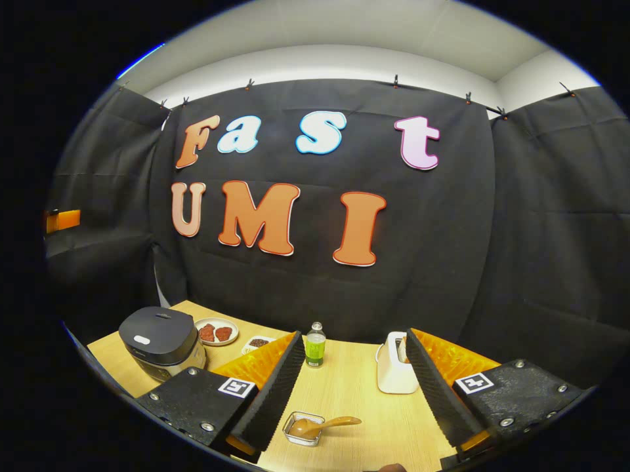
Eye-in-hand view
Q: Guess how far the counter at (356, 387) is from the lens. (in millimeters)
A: 464mm
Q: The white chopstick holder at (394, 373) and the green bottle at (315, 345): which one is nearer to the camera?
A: The white chopstick holder
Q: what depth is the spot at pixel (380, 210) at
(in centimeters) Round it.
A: 73cm
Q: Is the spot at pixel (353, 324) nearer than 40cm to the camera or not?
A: No
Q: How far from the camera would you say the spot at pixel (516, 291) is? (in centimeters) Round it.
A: 46cm
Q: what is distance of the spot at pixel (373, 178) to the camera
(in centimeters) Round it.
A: 73cm
